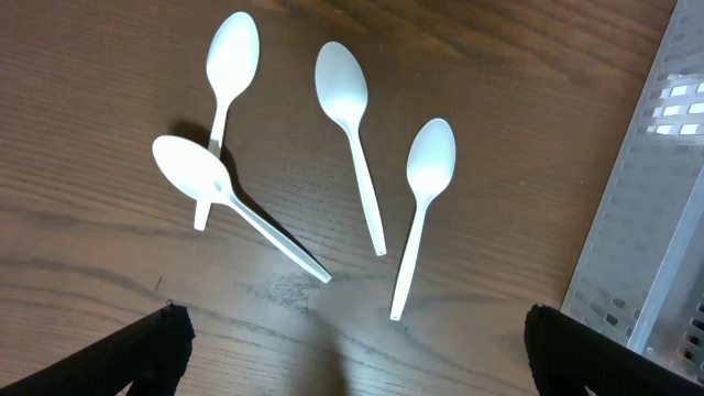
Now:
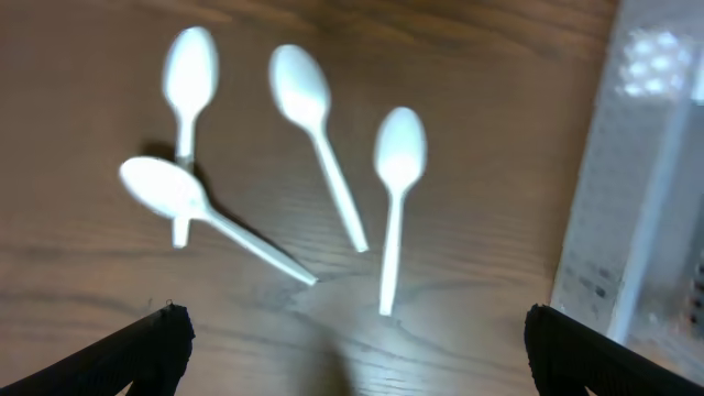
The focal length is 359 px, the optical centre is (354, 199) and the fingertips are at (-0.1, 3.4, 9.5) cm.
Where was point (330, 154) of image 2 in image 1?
[361, 156]
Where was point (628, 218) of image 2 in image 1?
[651, 251]
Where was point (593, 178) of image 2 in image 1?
[615, 209]
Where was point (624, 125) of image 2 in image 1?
[652, 163]
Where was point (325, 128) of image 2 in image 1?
[358, 129]
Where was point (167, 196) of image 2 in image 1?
[193, 178]
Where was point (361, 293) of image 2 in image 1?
[373, 295]
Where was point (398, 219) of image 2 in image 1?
[421, 228]
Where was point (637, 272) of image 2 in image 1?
[655, 305]
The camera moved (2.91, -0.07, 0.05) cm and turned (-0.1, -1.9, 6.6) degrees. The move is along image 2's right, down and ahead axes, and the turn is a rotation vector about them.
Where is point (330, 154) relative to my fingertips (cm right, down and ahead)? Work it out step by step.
Match in image 1: (361, 156)
Lens distortion: small
With the camera's turn undone = (361, 156) rotated by (0.1, 1.9, -6.6) degrees = (368, 154)
Parallax in x = 368 - 330 = 38 px
Pixels from centre = 368 - 354 = 14 px
Depth = (focal length * move right - pixels from centre * move ahead) / parallax = (359 * 2.91 - 14 * 0.05) / 38 = (1044.69 - 0.7) / 38 = 1043.99 / 38 = 27.5 cm
Right of the camera = (x - centre x) * depth / focal length = (330 - 354) * 27.5 / 359 = -1.8 cm
Down from the camera = (y - centre y) * depth / focal length = (154 - 199) * 27.5 / 359 = -3.4 cm
Offset = (right, down, depth) - fingertips = (-1.8, -3.4, 27.5) - (-0.1, 3.4, 9.5) = (-1.7, -6.8, 18.0) cm
Between the fingers? no
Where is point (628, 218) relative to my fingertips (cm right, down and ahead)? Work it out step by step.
Match in image 1: (651, 251)
Lens distortion: small
With the camera's turn undone = (651, 251) rotated by (0.1, 1.9, -6.6) degrees = (676, 216)
Parallax in x = 676 - 628 = 48 px
Pixels from centre = 676 - 354 = 322 px
Depth = (focal length * move right - pixels from centre * move ahead) / parallax = (359 * 2.91 - 322 * 0.05) / 48 = (1044.69 - 16.1) / 48 = 1028.59 / 48 = 21.4 cm
Right of the camera: about 16.6 cm
Down from the camera: about 1.2 cm
Offset = (right, down, depth) - fingertips = (16.6, 1.2, 21.4) - (-0.1, 3.4, 9.5) = (16.7, -2.2, 11.9) cm
Between the fingers? no
